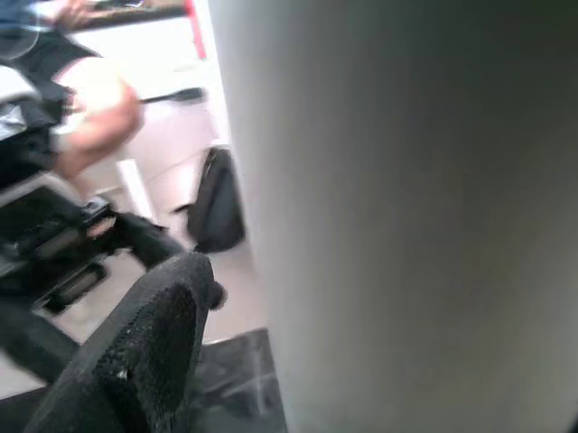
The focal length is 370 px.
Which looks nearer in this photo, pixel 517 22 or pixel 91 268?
pixel 517 22

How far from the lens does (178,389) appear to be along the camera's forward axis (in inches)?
2.89

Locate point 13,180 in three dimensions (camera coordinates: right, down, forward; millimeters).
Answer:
(-132, -16, 176)

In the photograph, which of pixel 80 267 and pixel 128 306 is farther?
pixel 80 267

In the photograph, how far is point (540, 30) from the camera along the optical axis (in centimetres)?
8.4

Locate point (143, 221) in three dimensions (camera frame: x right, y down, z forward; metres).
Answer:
(-0.094, 0.005, 0.236)

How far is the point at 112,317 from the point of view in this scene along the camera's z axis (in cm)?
7.4

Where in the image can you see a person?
(89, 117)

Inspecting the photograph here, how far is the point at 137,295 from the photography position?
0.080m

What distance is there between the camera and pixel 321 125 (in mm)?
75

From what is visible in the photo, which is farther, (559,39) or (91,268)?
(91,268)

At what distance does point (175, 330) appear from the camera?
77 mm

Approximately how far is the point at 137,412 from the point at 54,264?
0.164 meters

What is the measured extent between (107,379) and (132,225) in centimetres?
18.3

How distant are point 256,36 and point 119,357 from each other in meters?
0.062

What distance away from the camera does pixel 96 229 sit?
0.212 m

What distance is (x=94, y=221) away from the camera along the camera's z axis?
20.9cm

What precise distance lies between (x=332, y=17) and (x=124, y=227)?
20.2cm
